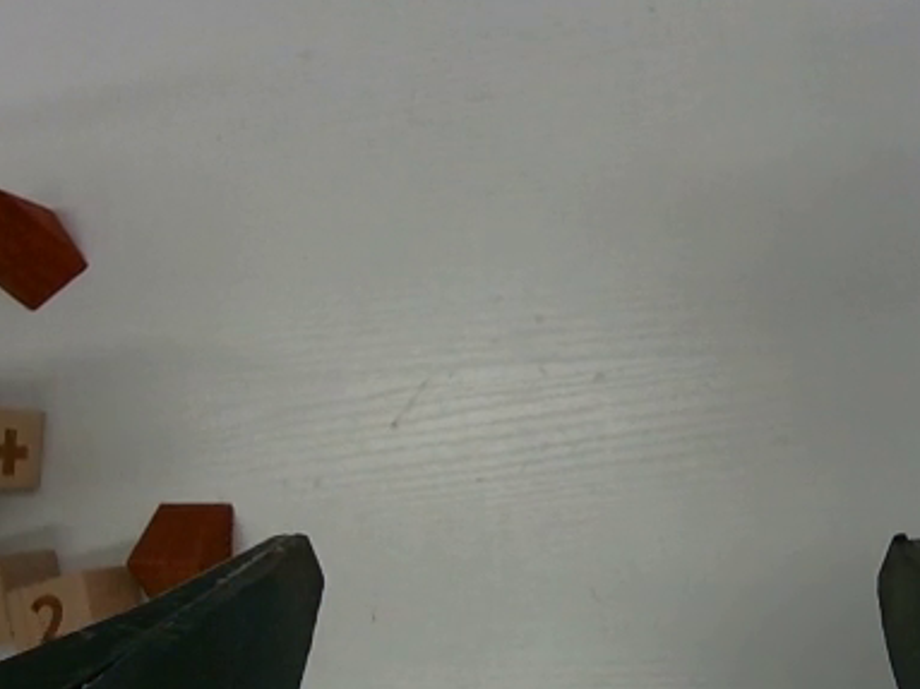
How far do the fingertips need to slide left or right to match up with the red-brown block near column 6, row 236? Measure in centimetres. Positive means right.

-21.4

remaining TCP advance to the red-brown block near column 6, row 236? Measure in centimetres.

19.2

